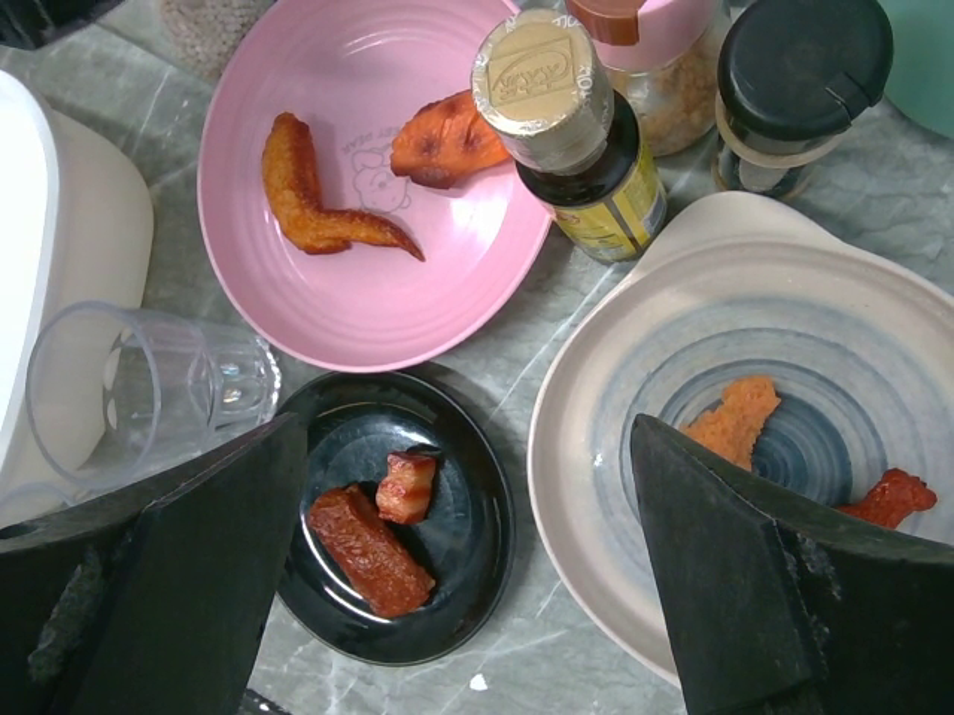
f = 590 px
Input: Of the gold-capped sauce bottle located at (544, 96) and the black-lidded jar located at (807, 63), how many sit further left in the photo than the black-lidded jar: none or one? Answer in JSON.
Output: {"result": "one"}
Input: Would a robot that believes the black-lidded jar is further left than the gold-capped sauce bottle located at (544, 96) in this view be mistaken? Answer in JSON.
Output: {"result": "yes"}
